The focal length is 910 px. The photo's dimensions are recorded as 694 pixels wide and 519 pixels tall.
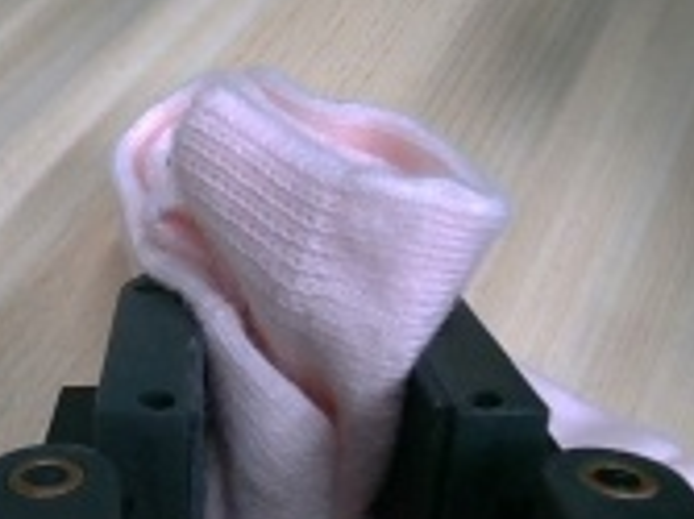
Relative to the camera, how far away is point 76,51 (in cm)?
13.3

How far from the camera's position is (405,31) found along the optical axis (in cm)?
17.1

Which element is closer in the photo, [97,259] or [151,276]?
[151,276]

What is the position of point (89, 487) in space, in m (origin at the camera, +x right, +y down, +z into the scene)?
(-0.019, 0.017, 0.064)

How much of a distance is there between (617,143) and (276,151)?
4.68 inches

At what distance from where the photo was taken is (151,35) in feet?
0.464

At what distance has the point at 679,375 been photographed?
6.74 inches

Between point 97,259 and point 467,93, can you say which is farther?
point 467,93

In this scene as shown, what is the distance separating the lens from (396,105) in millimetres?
162

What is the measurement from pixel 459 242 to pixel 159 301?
3.0 centimetres

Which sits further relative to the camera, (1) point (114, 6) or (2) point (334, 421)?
(1) point (114, 6)

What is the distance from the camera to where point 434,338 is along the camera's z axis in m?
0.090

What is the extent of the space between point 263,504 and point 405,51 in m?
0.104

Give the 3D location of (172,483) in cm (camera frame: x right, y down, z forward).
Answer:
(-1.5, 1.9, 7.3)

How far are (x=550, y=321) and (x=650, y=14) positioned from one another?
0.288 feet

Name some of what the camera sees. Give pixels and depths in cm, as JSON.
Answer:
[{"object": "sock", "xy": [317, 238], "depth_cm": 8.4}]

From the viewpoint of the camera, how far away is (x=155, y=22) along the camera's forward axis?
143mm

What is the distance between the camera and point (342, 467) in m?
0.089
